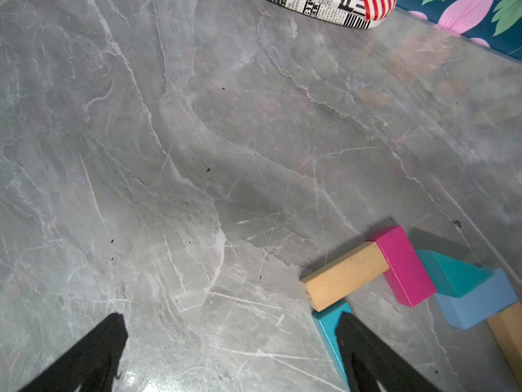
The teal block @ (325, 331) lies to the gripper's right.
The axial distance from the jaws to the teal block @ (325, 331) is 0.054 metres.
